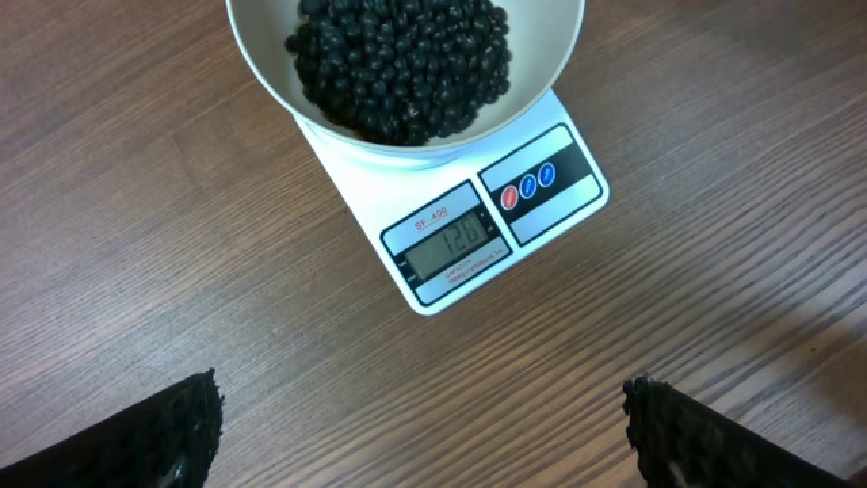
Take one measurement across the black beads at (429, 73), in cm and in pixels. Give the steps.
Real size ≈ 12.2 cm
Edges: (297, 73), (508, 73)
Apparent size = 508 - 297 = 211 px
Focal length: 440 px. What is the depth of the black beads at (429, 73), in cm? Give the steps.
Depth = focal length · real size / apparent size = 440 · 12.2 / 211 = 25.4 cm
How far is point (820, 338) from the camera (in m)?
0.308
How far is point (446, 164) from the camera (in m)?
0.277
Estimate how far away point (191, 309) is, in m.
0.284
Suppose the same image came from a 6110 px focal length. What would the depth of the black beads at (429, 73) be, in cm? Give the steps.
Depth = focal length · real size / apparent size = 6110 · 12.2 / 211 = 353.3 cm
